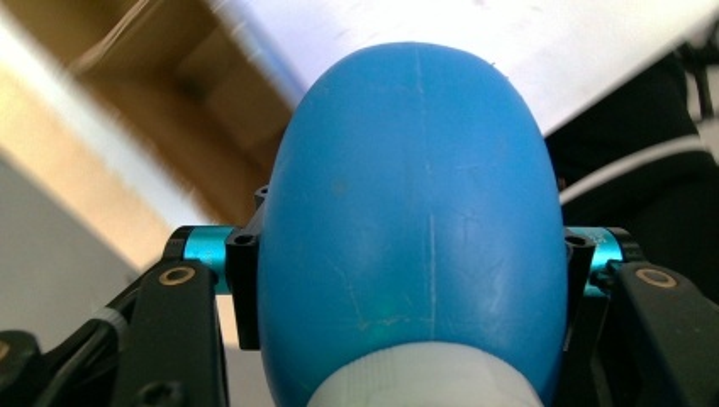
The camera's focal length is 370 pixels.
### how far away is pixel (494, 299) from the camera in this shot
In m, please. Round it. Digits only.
0.06

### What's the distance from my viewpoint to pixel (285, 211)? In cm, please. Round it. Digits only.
7

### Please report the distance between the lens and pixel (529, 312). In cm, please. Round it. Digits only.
6

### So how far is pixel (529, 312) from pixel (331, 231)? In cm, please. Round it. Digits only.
4

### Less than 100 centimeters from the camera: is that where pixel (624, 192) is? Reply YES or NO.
YES

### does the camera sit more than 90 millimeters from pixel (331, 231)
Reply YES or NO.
NO

